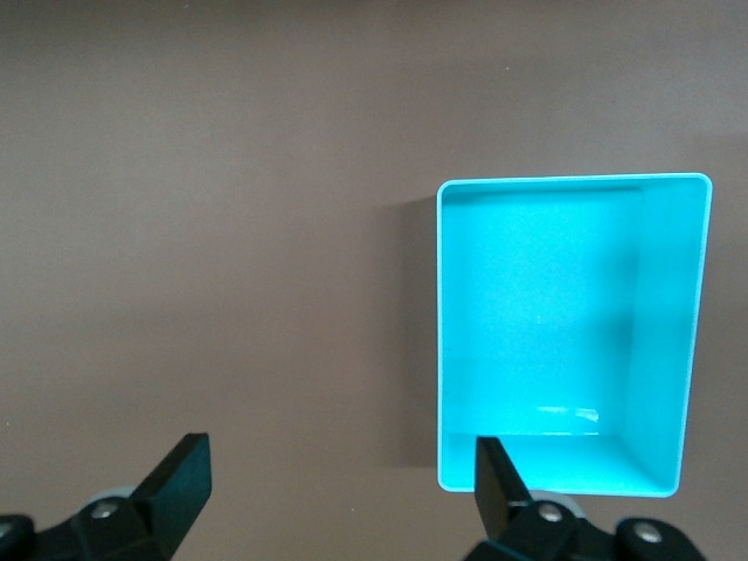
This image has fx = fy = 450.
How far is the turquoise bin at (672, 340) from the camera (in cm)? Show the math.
Real size ≈ 25.6 cm
Edges: (438, 335), (695, 335)
Size in the image = 695 − 438 = 257 px
Depth = focal length × real size / size in the image = 450 × 25.6 / 257 = 44.8 cm
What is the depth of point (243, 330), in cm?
56.5
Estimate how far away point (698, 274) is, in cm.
40.2
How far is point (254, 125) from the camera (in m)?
0.519
